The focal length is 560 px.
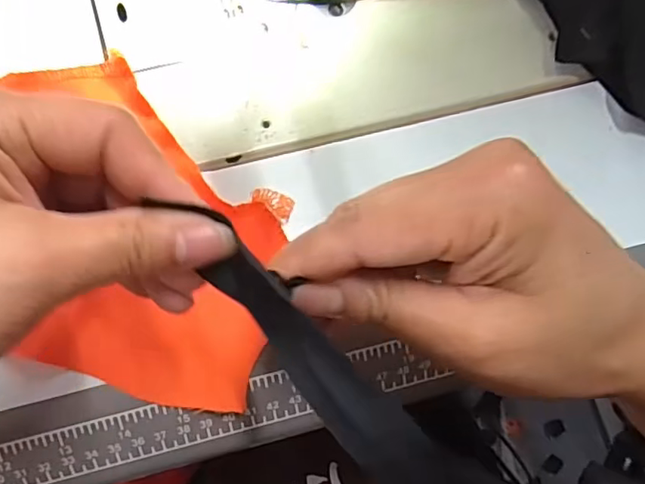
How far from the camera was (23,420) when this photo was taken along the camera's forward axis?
8.40 inches

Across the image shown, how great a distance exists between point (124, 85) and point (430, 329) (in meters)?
0.178

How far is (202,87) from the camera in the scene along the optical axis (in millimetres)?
265

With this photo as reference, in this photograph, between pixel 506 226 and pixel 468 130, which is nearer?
pixel 506 226

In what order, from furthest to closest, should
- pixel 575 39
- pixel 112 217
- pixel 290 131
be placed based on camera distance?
pixel 575 39
pixel 290 131
pixel 112 217

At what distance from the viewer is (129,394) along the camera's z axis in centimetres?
22.3

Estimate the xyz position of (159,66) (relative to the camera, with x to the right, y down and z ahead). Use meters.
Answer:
(-0.077, -0.082, 0.261)

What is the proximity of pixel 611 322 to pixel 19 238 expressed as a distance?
16.3 centimetres

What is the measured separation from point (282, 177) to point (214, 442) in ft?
0.407

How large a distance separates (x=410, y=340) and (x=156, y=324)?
113 mm

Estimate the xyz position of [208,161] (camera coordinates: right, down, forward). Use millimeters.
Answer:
(-53, -37, 257)

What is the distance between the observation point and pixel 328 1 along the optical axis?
11.43 inches

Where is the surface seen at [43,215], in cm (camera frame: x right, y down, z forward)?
(-7.5, -0.7, 14.2)

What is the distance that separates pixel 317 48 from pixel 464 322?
0.168 m

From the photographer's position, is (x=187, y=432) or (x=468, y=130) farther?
(x=468, y=130)

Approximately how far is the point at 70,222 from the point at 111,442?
0.122 meters

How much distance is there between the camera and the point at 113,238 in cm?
14.8

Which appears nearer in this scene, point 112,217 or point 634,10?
point 112,217

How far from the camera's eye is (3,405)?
0.211m

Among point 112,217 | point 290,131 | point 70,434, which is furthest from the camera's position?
point 290,131

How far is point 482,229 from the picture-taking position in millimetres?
160

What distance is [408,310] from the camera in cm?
17.4

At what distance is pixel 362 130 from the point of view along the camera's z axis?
10.84 inches
